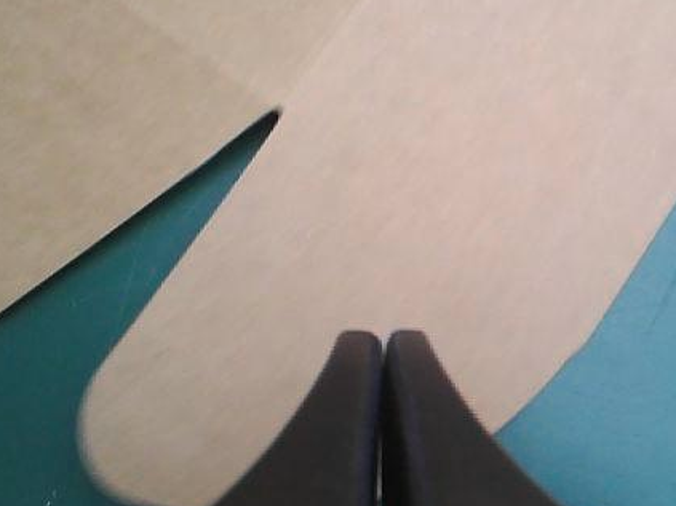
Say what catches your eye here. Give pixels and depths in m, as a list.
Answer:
- narrow notch [270, 125]: 0.212 m

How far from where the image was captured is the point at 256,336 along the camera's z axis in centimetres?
19.9

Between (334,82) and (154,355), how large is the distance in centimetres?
8.4

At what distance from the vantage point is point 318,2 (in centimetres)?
21.2

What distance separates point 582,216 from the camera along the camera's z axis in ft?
0.63

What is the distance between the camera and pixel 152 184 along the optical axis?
0.21m

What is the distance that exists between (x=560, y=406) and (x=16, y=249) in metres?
0.14

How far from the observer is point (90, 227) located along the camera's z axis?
212mm

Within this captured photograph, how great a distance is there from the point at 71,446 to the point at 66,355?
2.2cm

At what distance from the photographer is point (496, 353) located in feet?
0.62

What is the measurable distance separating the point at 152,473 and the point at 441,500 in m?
0.14

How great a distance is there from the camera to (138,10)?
22.0 centimetres

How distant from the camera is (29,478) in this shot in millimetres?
205

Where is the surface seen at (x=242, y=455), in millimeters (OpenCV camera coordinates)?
(-23, 48, 195)

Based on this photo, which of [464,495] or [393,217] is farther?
[393,217]

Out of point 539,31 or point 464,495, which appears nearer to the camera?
point 464,495

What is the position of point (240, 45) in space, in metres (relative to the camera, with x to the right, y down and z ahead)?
(-0.027, -0.057, 0.214)
